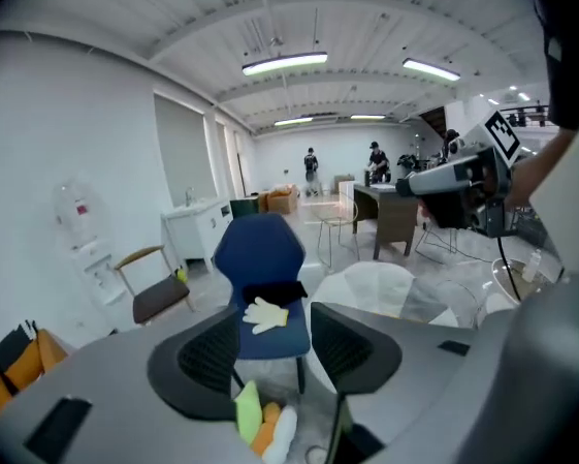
* **depth reading for the spot at (242, 322):** 61 cm
* **shallower of the spot at (388, 248) and the spot at (265, 371):** the spot at (265, 371)
* **the spot at (185, 95) to the spot at (197, 94) dist:** 38 cm
* **farther object (the spot at (185, 95) | the spot at (291, 193)):** the spot at (291, 193)
* **depth reading for the spot at (197, 94):** 201 cm
* **the spot at (219, 142) observed depth:** 292 cm
* **Euclidean the spot at (291, 193)–the spot at (242, 322):** 346 cm
